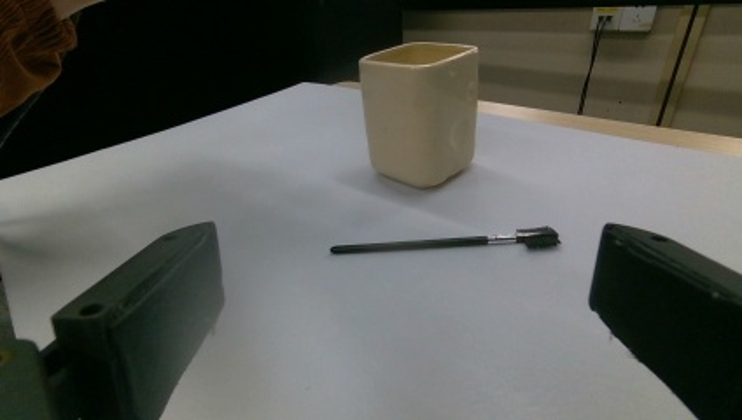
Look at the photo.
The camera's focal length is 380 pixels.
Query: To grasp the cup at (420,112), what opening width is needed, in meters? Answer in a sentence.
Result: The estimated width of the cup at (420,112) is 0.099 m.
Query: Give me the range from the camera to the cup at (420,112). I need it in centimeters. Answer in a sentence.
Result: In this image, the depth of the cup at (420,112) is roughly 29.8 cm.
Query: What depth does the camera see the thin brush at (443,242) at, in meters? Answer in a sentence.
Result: The depth of the thin brush at (443,242) is 0.274 m.
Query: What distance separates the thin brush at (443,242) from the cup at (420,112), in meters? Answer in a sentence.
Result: distance from the thin brush at (443,242) to the cup at (420,112) is roughly 0.103 m
